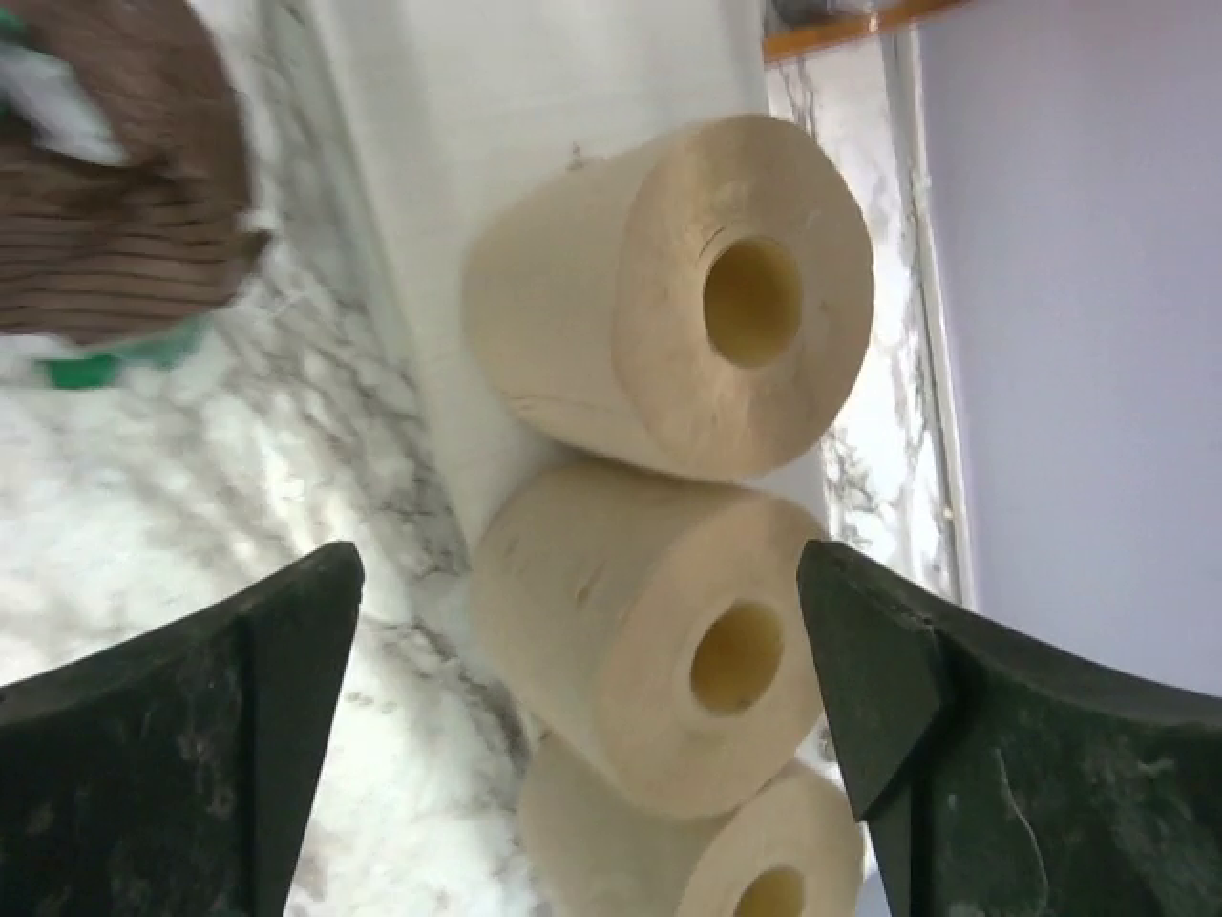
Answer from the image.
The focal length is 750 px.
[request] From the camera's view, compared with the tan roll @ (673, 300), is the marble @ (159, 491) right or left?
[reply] left
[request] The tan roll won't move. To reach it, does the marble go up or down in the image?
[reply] up
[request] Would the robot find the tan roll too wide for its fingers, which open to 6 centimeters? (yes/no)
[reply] yes
